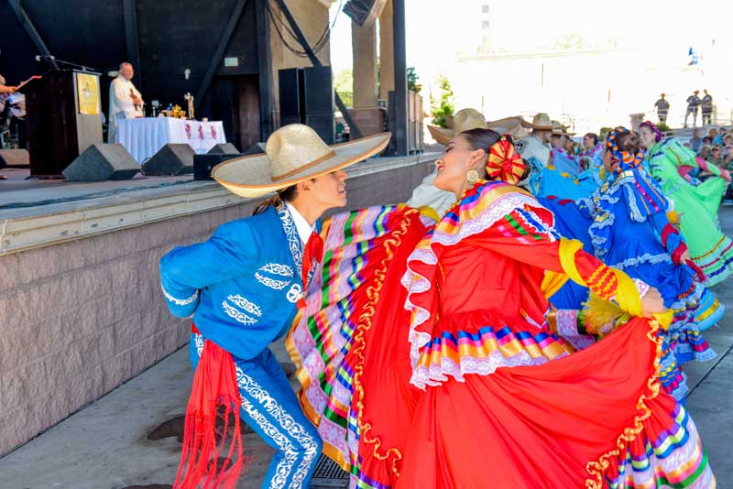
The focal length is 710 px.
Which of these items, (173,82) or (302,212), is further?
(173,82)

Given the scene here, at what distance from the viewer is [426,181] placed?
552 centimetres

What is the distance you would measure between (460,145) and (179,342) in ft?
10.4

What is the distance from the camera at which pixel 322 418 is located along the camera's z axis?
304cm

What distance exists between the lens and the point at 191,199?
17.6ft

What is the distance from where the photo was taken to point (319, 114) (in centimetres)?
1315

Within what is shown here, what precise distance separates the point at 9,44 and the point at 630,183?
17374mm

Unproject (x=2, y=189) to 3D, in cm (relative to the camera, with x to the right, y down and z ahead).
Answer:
(-353, -54, 693)

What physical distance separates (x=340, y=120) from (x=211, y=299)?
25.2 m

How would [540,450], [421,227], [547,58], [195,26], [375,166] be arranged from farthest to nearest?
1. [547,58]
2. [195,26]
3. [375,166]
4. [421,227]
5. [540,450]

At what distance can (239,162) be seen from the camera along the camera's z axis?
9.75 feet

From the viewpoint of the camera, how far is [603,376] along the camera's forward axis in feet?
8.25

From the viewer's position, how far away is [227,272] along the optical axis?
2559mm

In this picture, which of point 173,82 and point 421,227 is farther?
point 173,82

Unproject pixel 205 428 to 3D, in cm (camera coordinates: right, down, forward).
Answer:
(-60, 69, 267)

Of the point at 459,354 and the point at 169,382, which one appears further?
the point at 169,382

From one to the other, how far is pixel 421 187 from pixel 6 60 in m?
16.2

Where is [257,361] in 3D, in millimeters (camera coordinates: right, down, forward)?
(-425, 453, 2771)

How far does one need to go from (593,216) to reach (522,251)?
3083mm

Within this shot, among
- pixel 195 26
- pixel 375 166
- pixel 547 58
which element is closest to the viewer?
pixel 375 166

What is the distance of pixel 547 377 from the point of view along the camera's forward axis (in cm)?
248

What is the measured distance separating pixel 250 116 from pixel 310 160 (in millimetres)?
16472

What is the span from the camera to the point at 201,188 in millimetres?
5637
